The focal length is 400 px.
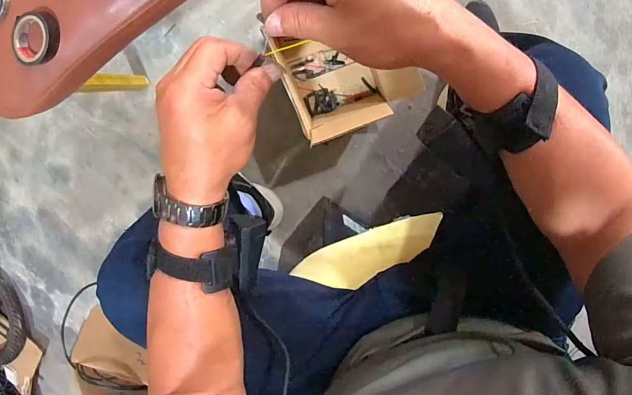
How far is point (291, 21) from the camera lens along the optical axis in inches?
9.48

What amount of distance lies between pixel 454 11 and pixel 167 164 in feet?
0.761

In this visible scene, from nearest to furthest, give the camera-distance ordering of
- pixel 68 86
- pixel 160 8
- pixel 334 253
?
pixel 160 8 < pixel 68 86 < pixel 334 253

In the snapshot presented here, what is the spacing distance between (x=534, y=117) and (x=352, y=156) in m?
0.579

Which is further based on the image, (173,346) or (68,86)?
(68,86)

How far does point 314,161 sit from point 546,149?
1.950 ft

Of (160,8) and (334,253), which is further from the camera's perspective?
(334,253)

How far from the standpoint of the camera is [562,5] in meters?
0.660

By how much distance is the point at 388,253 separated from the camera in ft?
1.843

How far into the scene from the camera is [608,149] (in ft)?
0.742

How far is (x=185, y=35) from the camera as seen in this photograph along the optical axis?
2.380ft

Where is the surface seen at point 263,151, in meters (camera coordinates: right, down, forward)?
(-0.108, -0.096, 0.818)

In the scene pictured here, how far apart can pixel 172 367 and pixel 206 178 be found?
17.6 cm

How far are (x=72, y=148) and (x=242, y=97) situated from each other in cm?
76.8

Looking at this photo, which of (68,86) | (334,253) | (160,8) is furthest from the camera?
(334,253)

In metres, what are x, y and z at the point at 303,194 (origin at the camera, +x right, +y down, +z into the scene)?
(-0.026, -0.006, 0.841)

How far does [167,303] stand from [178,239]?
63mm

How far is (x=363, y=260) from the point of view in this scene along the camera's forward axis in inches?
22.39

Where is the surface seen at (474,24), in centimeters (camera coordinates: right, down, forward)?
(10.3, -10.6, 22.0)

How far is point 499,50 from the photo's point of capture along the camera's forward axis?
21.9 cm

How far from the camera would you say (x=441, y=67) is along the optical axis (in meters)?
0.226

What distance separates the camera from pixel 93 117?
2.636 ft
